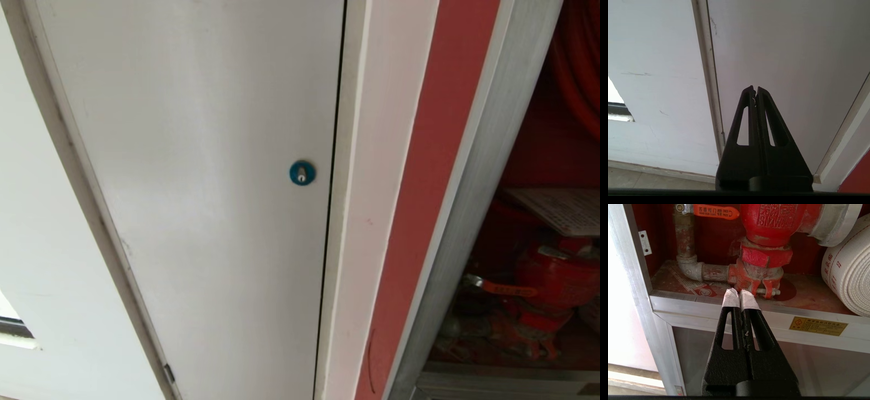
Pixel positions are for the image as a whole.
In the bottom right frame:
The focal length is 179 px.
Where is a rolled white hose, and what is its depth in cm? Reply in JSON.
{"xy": [865, 269], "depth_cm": 28.3}
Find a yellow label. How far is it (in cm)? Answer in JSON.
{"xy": [818, 326], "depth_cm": 31.9}
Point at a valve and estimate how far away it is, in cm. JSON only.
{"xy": [770, 226], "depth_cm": 26.1}
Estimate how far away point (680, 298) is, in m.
0.331
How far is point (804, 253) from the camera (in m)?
0.403
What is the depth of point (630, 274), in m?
0.306
